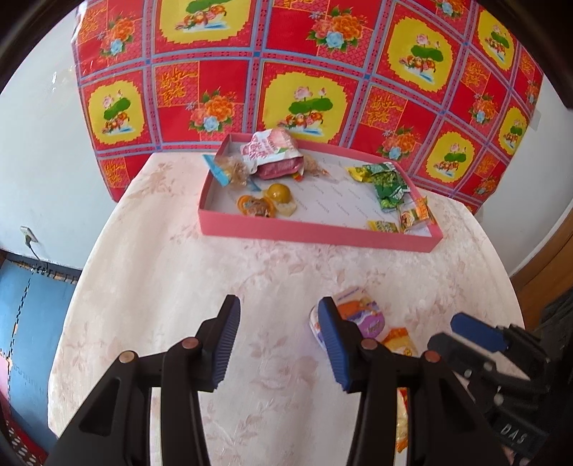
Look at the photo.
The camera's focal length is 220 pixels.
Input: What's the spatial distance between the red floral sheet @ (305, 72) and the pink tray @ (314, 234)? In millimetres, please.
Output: 211
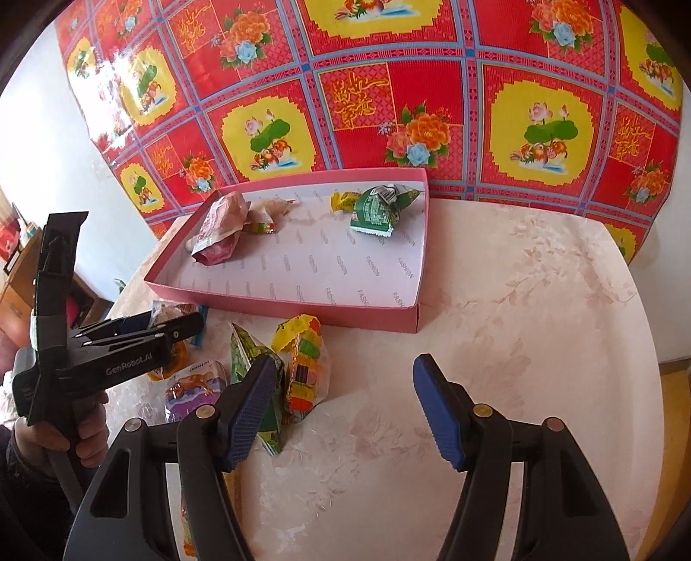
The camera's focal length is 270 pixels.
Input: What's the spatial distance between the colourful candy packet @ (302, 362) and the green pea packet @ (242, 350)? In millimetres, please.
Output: 35
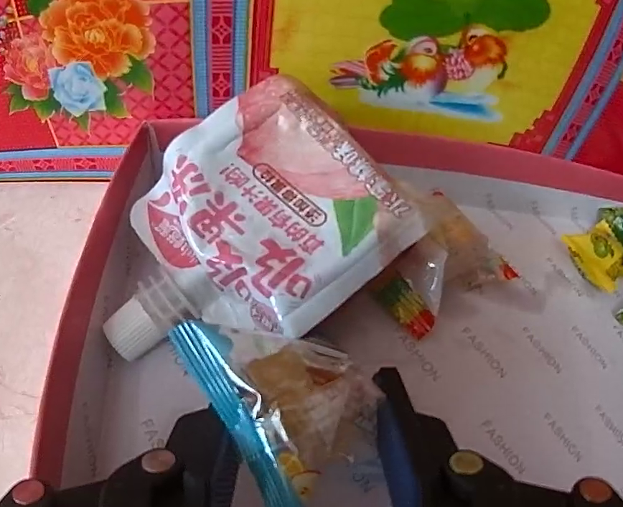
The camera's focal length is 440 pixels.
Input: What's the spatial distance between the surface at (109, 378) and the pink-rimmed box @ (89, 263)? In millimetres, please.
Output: 36
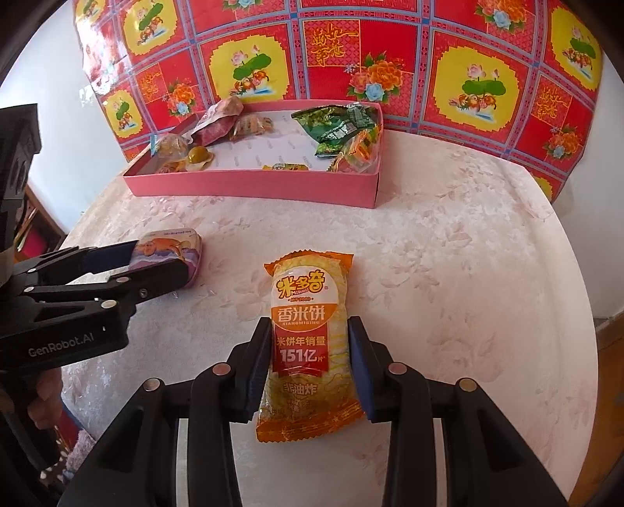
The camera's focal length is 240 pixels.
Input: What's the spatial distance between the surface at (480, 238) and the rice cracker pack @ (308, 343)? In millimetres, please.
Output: 151
